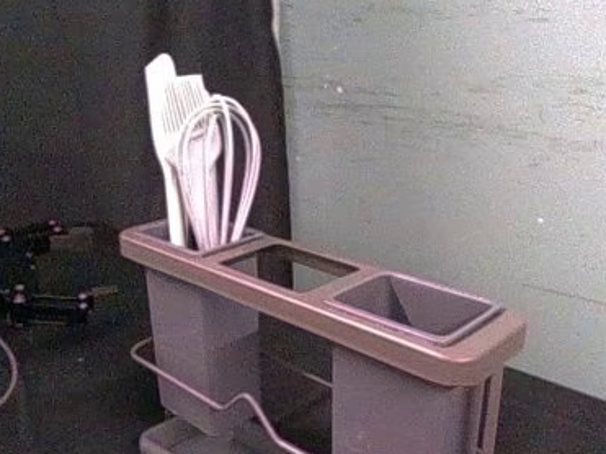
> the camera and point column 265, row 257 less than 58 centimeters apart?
yes
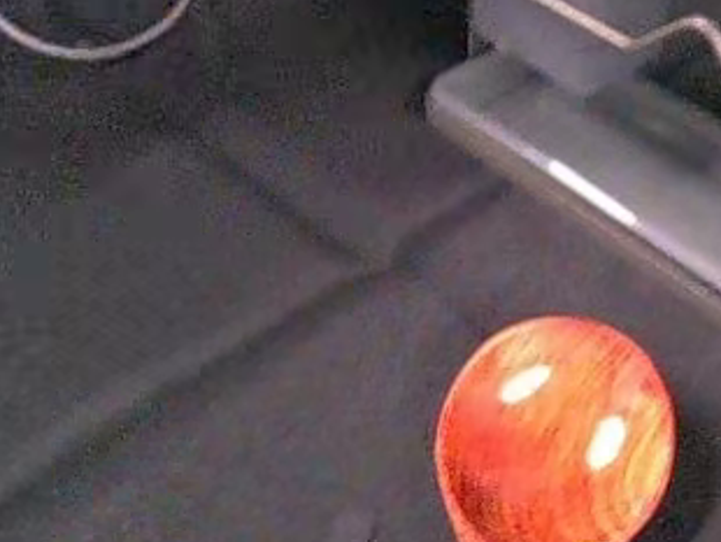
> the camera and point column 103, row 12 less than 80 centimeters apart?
yes
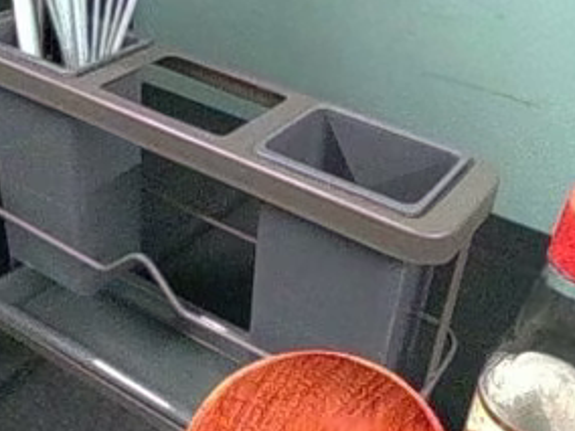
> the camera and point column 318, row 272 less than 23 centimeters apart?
no
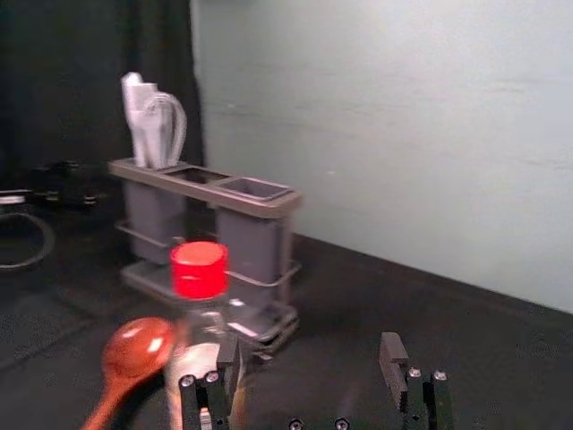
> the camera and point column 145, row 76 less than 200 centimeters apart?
yes
